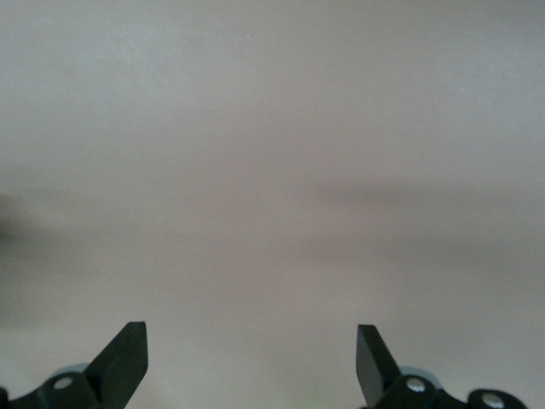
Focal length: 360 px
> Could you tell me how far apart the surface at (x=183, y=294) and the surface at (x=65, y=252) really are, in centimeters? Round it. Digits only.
21
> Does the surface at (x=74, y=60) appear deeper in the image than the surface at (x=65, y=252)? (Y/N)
N.
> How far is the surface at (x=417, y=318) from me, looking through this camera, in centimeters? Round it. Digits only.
61
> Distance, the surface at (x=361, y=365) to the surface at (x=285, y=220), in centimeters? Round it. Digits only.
43
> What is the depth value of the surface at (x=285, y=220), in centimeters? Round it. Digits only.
57
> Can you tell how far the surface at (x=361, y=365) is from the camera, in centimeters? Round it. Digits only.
14
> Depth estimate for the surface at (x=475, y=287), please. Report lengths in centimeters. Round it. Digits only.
59
